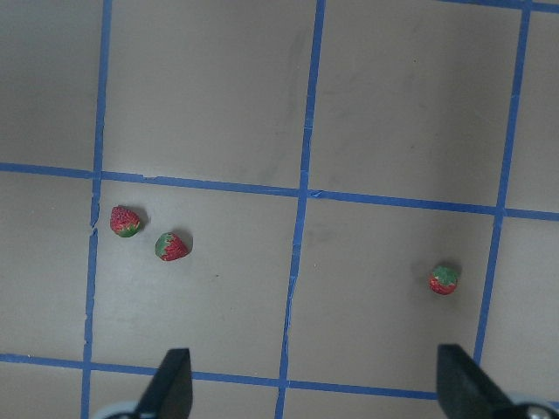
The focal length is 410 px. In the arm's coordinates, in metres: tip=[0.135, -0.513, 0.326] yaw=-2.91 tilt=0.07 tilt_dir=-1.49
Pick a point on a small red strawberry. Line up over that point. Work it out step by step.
Small red strawberry: pixel (443, 279)
Going straight down, the gripper lands at: (291, 249)
Offset right in the image ≈ 0.176 m
Offset up in the image ≈ -0.036 m
Image right, in the arm's axes = (cos(yaw), sin(yaw)) = (cos(-2.91), sin(-2.91)) = (-0.973, -0.230)
Image up, in the arm's axes = (-sin(yaw), cos(yaw)) = (0.230, -0.973)
Move = offset right × image right + offset up × image up = 0.176 × (-0.973, -0.230) + (-0.036) × (0.230, -0.973) = (-0.180, -0.005) m
Goal = tip + move = (0.135, -0.513) + (-0.180, -0.005) = (-0.045, -0.518) m
Distance to move = √((-0.180)² + (-0.005)²) = 0.180 m
Already lined up (within 0.02 m)? 0.180 ≥ 0.02, so no
